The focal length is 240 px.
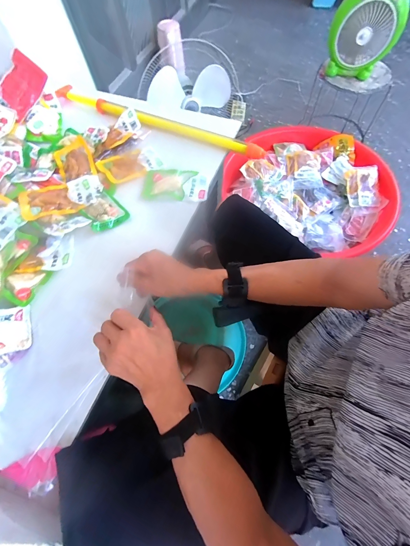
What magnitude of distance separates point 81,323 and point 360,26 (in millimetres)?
1255

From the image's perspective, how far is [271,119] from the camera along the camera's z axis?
1.320 meters

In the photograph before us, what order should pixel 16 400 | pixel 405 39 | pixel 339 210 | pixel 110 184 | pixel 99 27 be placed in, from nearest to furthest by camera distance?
pixel 16 400 < pixel 110 184 < pixel 339 210 < pixel 99 27 < pixel 405 39

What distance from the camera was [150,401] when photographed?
1.017 ft

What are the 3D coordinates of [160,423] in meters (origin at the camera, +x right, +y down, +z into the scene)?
(-0.056, 0.188, 0.301)

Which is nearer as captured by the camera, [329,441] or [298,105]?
[329,441]

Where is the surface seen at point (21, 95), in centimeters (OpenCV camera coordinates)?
(-42.9, -41.6, 56.5)

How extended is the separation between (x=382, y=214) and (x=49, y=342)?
3.387 feet

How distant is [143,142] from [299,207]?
59.7 cm

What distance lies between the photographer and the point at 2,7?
2.706ft

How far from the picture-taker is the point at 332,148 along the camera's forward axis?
0.935m

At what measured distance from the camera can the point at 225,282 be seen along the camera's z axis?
1.140 ft

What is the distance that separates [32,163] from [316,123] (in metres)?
1.313

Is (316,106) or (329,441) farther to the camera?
(316,106)

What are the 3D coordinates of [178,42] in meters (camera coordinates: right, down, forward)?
(-0.141, -1.224, 1.280)

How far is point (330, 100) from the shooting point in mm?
1303

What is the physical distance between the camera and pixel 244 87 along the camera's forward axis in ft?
4.741

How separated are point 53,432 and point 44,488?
2.46 inches

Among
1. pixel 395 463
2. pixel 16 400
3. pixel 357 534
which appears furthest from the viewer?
pixel 16 400

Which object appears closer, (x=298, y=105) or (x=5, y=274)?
(x=5, y=274)

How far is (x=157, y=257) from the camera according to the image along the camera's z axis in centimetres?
35.9

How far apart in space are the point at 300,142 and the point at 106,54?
1.006m

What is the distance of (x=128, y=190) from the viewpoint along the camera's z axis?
1.684 feet
